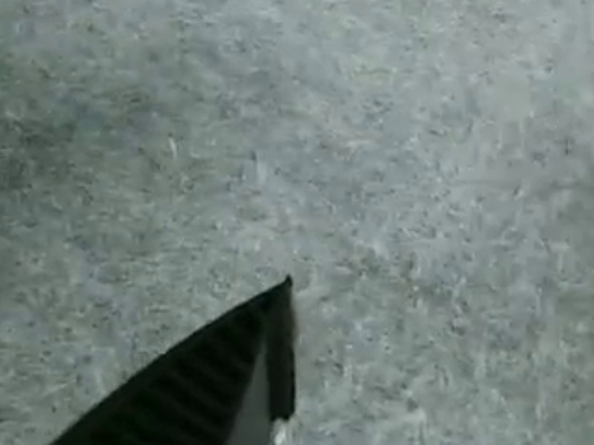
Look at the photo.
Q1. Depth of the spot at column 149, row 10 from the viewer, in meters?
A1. 0.332

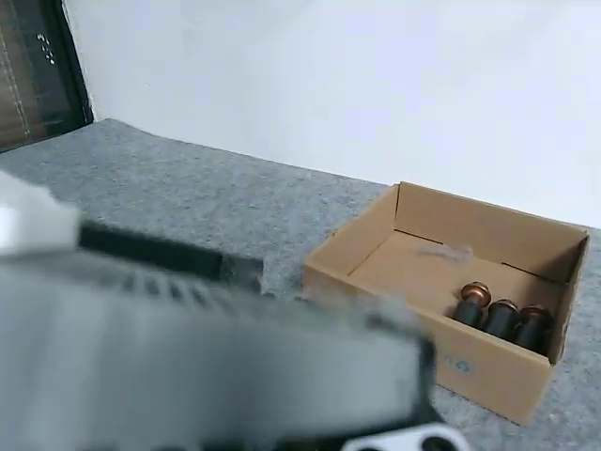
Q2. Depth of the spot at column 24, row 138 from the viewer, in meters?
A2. 0.633

